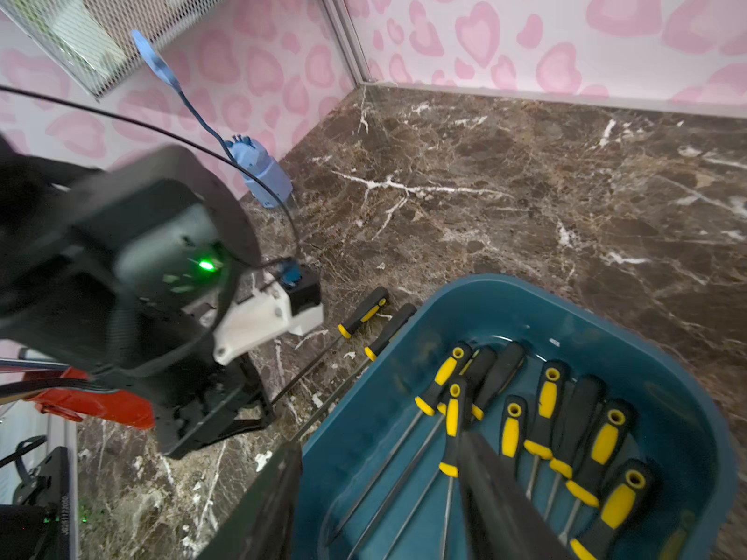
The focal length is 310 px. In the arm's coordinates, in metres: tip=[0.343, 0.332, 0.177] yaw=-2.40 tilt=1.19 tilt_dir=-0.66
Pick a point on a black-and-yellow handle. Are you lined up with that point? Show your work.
Black-and-yellow handle: pixel (375, 300)
Going straight down, the gripper lands at: (470, 518)
Offset right in the image ~ -0.059 m
Offset up in the image ~ 0.168 m
Image right, in the arm's axes = (cos(yaw), sin(yaw)) = (cos(-2.40), sin(-2.40)) = (-0.737, -0.675)
Image up, in the arm's axes = (-sin(yaw), cos(yaw)) = (0.675, -0.737)
Move = offset right * image right + offset up * image up = -0.059 * (-0.737, -0.675) + 0.168 * (0.675, -0.737) = (0.157, -0.084) m
Target = tip + move = (0.343, 0.332) + (0.157, -0.084) = (0.500, 0.248) m
Distance to move = sqrt(0.157**2 + (-0.084)**2) = 0.178 m
Lined up (within 0.02 m)? 0.178 >= 0.02, so no
